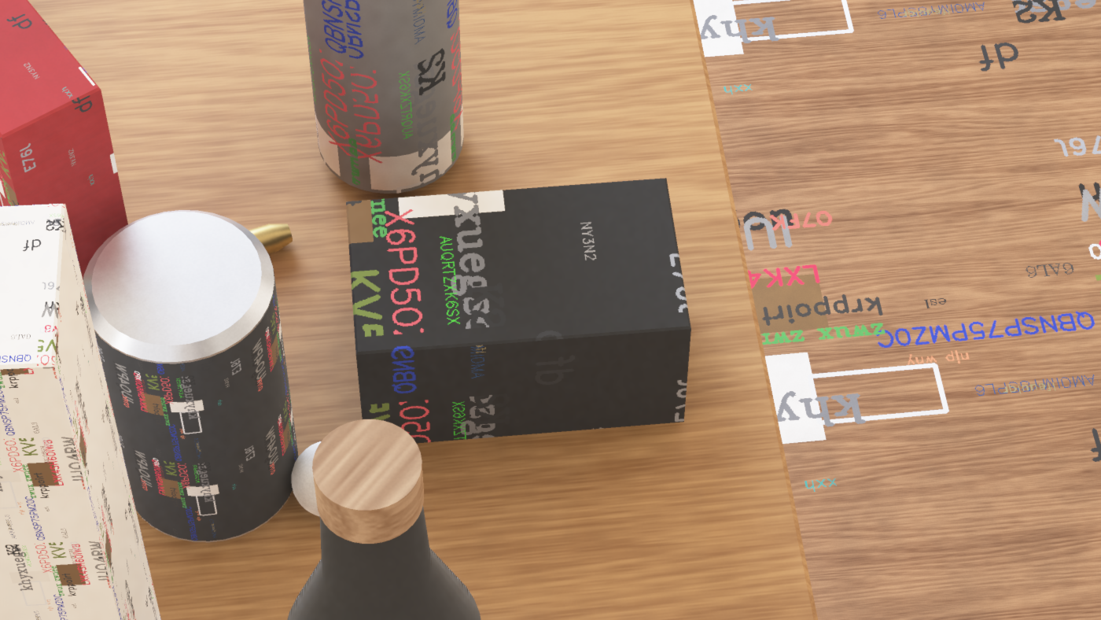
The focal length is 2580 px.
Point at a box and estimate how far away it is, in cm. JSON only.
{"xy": [520, 310], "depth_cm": 95.2}
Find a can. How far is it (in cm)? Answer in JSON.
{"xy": [195, 372], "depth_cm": 87.4}
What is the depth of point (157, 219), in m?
0.90
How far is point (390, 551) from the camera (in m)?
0.72
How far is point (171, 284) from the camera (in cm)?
88.2
